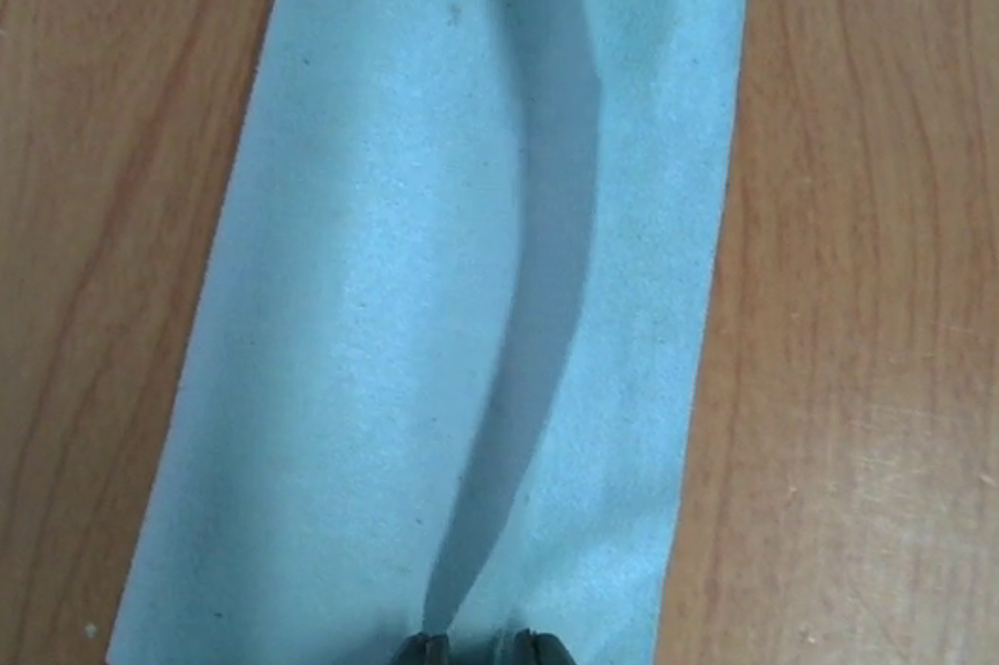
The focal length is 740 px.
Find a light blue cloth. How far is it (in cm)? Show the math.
Pixel: (432, 417)
Endpoints: (206, 283), (696, 366)
Span in the image = sqrt((696 - 206)**2 + (366 - 283)**2) = 497 px
Physical span ~ 7.0 cm
Depth = focal length * physical span / span in the image = 740 * 7.0 / 497 = 10.4 cm
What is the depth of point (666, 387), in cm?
10.1
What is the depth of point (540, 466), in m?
0.099
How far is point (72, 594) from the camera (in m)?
0.102
